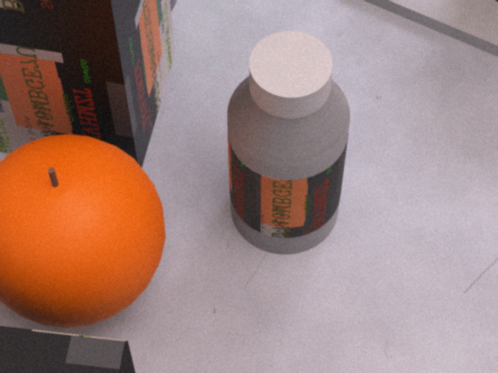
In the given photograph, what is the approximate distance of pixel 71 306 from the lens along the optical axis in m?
0.42

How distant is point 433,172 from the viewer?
19.75 inches

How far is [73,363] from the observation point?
37.5 centimetres

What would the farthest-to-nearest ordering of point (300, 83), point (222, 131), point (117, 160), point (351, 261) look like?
1. point (222, 131)
2. point (351, 261)
3. point (117, 160)
4. point (300, 83)

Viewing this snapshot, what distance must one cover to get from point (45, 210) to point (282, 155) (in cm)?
8.9

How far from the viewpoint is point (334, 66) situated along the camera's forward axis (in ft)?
1.75

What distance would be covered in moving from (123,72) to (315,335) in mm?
132

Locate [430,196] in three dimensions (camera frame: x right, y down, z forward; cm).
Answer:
(8.0, 0.5, 49.5)

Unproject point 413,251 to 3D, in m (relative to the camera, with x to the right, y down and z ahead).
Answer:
(0.070, 0.028, 0.481)

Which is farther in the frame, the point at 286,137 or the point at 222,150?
the point at 222,150

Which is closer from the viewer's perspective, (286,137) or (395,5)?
(286,137)

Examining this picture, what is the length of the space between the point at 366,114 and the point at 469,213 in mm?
67

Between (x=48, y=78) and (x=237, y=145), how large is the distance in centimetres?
8.3

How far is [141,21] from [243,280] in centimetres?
11.6

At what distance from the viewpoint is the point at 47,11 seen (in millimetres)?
412

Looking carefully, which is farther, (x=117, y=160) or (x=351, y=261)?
(x=351, y=261)

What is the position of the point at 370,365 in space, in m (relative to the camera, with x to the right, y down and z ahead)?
(0.049, 0.072, 0.455)

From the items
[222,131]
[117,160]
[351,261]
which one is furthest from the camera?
[222,131]

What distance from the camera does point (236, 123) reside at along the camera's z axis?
424 millimetres

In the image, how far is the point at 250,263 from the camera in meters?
0.48

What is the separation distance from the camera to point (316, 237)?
475mm

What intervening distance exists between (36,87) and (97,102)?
2.5 centimetres

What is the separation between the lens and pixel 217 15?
548 millimetres
